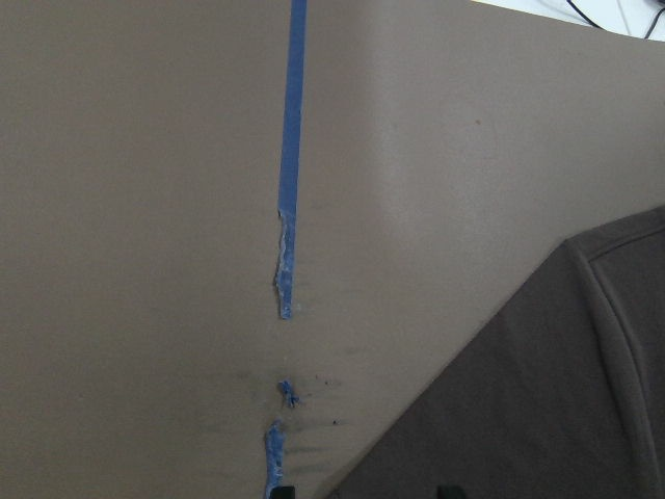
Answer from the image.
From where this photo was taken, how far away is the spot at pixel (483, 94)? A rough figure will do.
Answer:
328 mm
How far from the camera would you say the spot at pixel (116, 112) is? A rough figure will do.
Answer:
260 mm
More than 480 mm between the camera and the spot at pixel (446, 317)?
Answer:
no
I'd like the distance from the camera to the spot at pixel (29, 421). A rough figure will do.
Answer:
194 mm
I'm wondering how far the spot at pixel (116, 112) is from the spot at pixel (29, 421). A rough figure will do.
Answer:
158 mm
